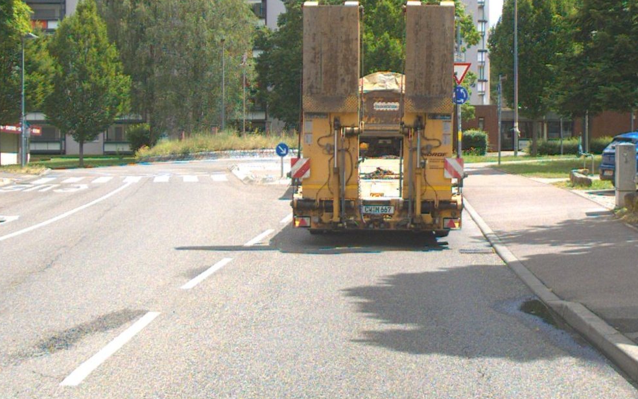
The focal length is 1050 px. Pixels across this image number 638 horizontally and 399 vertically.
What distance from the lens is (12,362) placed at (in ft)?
24.0

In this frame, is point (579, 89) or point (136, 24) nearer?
point (579, 89)

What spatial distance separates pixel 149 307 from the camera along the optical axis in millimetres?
9823

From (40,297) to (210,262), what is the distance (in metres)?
3.35

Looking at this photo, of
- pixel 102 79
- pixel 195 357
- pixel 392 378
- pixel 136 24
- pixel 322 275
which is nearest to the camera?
pixel 392 378

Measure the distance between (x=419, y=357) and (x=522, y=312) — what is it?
100 inches

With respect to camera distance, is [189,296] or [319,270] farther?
[319,270]

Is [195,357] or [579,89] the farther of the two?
[579,89]

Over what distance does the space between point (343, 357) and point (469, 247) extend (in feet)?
27.1

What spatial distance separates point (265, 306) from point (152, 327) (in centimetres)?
154

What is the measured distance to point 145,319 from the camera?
29.9 ft

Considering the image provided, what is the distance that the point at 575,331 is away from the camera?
30.4 ft

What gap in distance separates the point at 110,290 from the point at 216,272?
5.89ft

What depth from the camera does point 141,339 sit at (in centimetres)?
826

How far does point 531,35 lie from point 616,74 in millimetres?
16011

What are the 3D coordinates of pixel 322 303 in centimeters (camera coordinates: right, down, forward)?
(4, 98, 1043)

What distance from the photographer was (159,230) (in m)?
17.6

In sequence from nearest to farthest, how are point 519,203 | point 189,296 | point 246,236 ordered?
point 189,296
point 246,236
point 519,203

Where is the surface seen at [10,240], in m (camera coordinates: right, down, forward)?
(-4.56, 0.57, 15.68)

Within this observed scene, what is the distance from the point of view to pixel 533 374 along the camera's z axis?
7.16 m

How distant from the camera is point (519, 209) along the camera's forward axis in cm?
2151

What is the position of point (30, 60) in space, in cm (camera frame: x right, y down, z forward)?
(-1254, -576, 4558)

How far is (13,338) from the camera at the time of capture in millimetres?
8278
